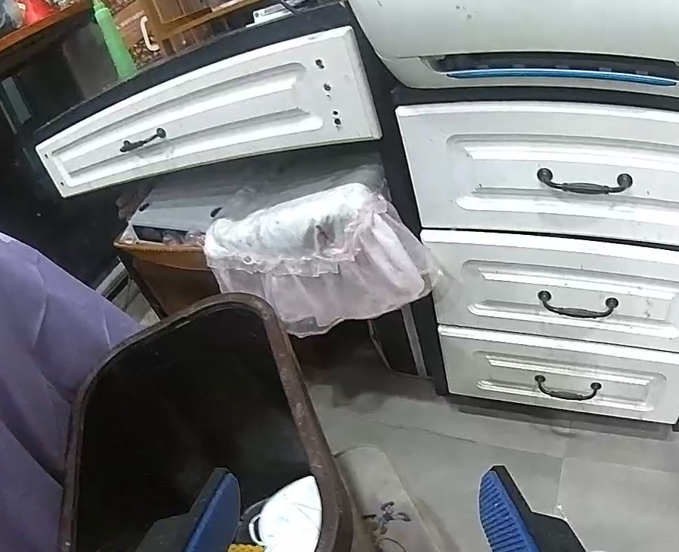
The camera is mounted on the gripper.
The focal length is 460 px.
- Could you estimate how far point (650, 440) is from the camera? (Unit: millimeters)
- 659mm
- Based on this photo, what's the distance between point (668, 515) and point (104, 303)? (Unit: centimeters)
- 87.7cm
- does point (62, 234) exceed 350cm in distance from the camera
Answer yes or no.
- no
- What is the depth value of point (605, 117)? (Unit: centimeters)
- 40.7cm
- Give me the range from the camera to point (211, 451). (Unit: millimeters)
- 491mm
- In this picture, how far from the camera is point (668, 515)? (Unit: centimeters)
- 54.3cm
